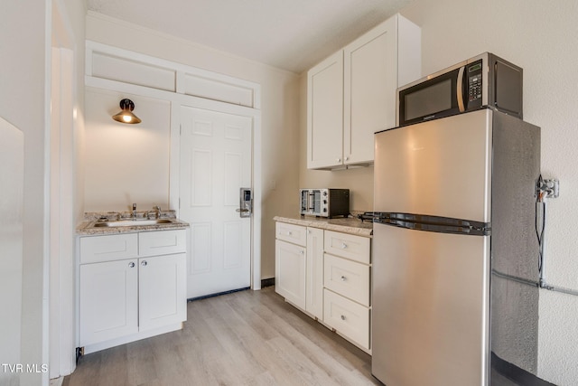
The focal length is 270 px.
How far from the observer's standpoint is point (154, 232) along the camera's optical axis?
2.12m

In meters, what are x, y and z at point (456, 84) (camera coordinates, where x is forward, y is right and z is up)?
(1.47, 0.91, 0.59)

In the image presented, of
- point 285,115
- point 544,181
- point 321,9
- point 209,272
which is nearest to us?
point 544,181

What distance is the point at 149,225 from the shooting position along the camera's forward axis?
2.16m

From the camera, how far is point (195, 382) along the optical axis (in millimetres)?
1655

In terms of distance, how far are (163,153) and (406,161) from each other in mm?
2299

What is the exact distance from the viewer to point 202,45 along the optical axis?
293cm

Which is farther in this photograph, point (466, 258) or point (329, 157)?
point (329, 157)

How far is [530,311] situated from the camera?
56.7 inches

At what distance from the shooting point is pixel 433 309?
134 cm

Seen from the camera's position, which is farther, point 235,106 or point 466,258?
point 235,106

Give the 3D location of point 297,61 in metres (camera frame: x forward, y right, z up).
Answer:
(3.29, 0.10, 1.59)

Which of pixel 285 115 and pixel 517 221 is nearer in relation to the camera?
pixel 517 221

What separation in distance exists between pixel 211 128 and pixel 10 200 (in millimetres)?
2530

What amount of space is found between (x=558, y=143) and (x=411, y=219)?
0.91 m

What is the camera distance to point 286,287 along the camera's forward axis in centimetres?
272

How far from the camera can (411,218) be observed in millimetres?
1439

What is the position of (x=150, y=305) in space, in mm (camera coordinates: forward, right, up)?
(2086, -1066, -868)

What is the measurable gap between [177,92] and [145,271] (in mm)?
1783

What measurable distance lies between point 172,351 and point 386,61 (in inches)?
104

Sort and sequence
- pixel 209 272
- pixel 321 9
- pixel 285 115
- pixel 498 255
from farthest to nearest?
1. pixel 285 115
2. pixel 209 272
3. pixel 321 9
4. pixel 498 255

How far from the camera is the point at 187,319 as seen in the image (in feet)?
8.04

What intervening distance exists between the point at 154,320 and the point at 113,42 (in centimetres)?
246
